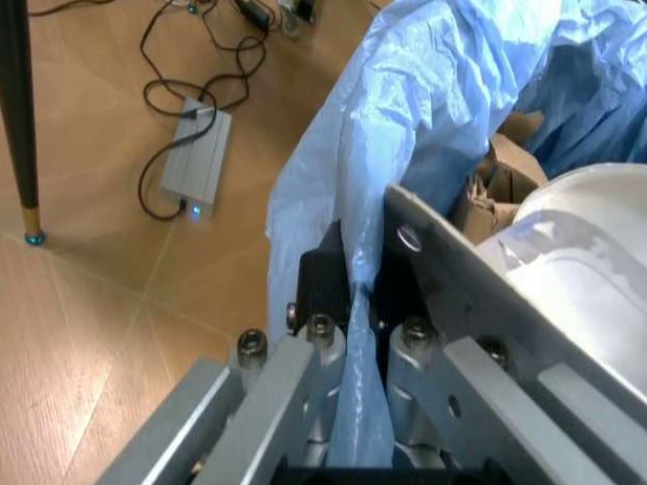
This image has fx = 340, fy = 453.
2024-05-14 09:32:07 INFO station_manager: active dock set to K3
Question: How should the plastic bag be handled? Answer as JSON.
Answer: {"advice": "Grip it firmly but pull gently, as the thin plastic could tear."}

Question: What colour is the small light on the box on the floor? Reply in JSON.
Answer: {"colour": "blue"}

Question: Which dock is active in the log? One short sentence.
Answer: The active dock is K3.

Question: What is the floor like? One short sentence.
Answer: The floor is light brown and smooth, with visible seams.

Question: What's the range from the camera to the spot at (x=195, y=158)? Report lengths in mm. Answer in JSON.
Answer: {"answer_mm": 890}

